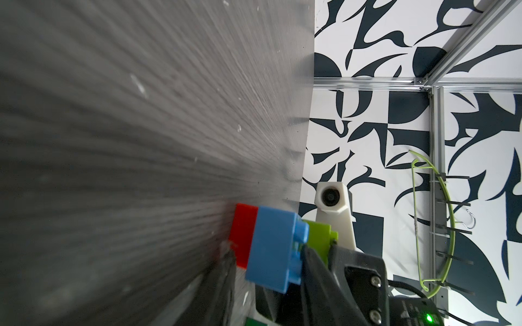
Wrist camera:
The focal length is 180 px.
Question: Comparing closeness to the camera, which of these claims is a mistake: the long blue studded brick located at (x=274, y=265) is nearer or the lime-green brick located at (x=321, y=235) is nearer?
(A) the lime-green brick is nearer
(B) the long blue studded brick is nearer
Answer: (A)

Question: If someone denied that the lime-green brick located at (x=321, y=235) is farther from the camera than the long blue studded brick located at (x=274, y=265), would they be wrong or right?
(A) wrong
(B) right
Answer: (A)

